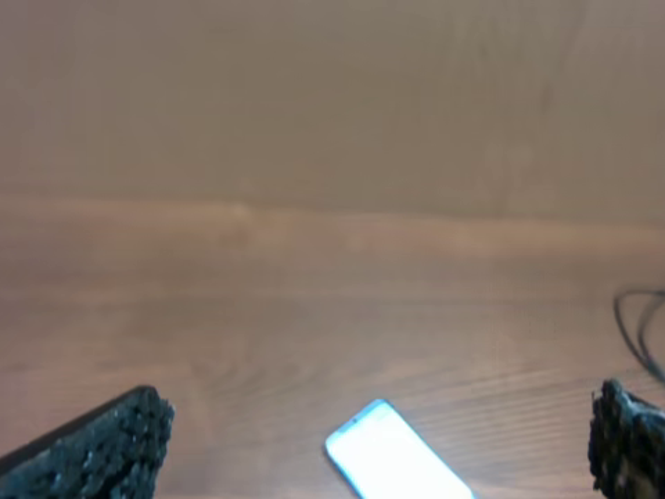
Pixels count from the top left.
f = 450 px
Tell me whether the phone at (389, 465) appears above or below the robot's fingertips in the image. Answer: The phone at (389, 465) appears below the robot's fingertips in the image.
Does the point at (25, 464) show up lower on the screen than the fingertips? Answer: Yes.
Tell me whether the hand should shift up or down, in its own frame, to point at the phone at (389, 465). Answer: Move down.
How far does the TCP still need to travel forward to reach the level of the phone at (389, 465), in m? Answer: Close to 0.20 meters.
